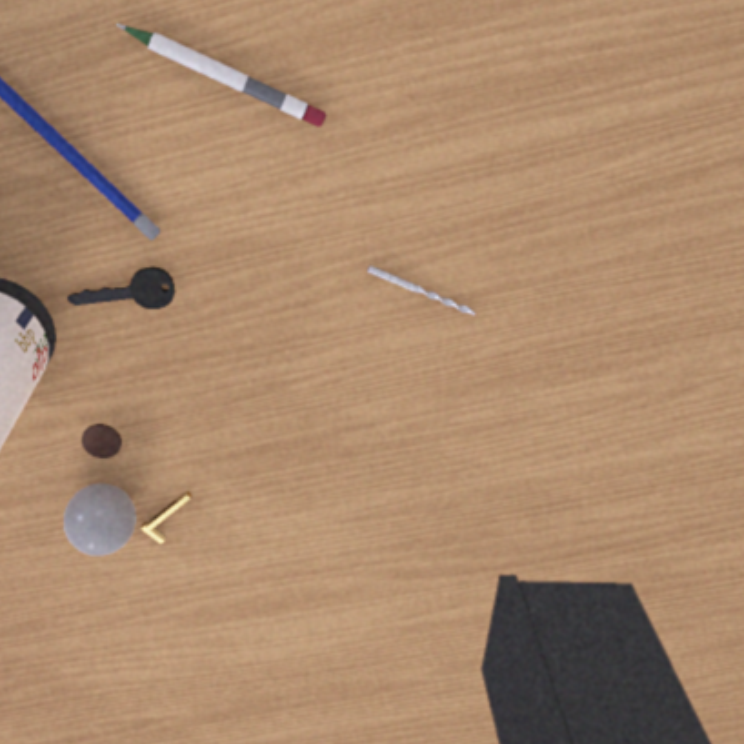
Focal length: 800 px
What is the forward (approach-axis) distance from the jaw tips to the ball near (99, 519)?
The ball near (99, 519) is 26.0 cm ahead.
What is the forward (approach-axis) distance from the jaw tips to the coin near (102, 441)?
The coin near (102, 441) is 29.4 cm ahead.
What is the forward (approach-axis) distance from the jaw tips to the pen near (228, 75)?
The pen near (228, 75) is 29.1 cm ahead.
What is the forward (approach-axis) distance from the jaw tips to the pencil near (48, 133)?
The pencil near (48, 133) is 29.1 cm ahead.
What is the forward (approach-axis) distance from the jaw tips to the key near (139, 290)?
The key near (139, 290) is 29.4 cm ahead.
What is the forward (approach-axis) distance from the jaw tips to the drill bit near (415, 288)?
The drill bit near (415, 288) is 29.3 cm ahead.
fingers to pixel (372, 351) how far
Pixel (372, 351) is 32.7 cm away.
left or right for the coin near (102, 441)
The coin near (102, 441)? left.
